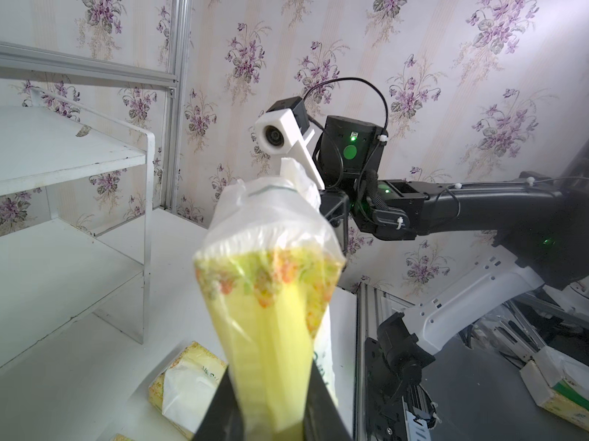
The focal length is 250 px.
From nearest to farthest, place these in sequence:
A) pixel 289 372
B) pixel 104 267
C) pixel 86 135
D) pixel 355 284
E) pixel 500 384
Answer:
pixel 289 372
pixel 86 135
pixel 104 267
pixel 500 384
pixel 355 284

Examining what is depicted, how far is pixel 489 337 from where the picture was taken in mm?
757

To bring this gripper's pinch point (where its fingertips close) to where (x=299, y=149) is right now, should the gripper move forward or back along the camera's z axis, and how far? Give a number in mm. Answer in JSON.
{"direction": "forward", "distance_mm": 135}

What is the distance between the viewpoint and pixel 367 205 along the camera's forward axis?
312 mm

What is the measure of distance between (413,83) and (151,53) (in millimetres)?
690

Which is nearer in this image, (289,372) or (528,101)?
(289,372)

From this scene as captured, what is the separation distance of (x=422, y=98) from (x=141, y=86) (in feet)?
2.403

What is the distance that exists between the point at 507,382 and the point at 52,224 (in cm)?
102.0

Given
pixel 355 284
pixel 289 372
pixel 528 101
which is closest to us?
pixel 289 372

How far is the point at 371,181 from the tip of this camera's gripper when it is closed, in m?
0.247

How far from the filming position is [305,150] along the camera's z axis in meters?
0.232

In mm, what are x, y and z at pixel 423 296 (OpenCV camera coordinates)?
(387, 215, 790)

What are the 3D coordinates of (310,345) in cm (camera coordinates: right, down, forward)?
(0.4, 3.1, 6.6)

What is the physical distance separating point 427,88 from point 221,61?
554mm

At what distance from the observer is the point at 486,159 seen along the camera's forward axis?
63.6cm

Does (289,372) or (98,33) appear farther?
(98,33)

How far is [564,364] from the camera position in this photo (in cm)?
60.6

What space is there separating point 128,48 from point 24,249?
507 millimetres

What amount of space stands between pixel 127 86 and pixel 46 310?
56.0cm

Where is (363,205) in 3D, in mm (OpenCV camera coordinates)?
(84, -17, 316)

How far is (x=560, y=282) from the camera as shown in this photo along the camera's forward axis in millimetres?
355

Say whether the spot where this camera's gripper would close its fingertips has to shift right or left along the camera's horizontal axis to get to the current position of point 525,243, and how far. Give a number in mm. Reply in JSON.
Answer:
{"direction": "right", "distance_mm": 325}

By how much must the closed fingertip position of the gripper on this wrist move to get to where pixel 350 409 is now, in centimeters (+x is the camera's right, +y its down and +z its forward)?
(10.8, 27.5, 37.0)

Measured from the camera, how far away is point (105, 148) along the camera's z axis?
0.889 feet

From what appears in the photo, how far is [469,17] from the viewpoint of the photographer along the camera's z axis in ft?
1.828

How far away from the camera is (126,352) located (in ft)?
1.359
